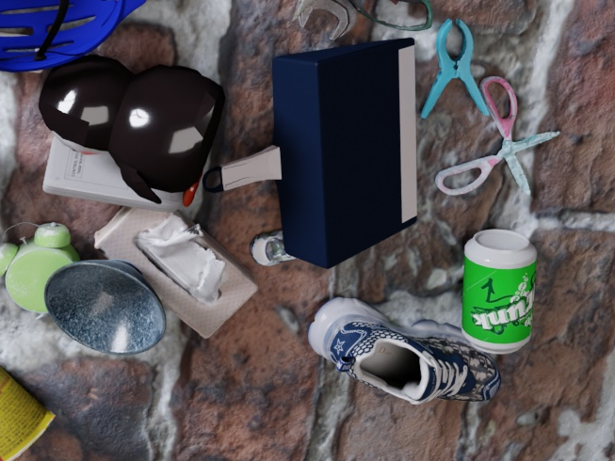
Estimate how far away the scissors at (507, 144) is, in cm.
106.8
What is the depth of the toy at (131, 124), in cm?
89.5
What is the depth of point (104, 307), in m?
0.922
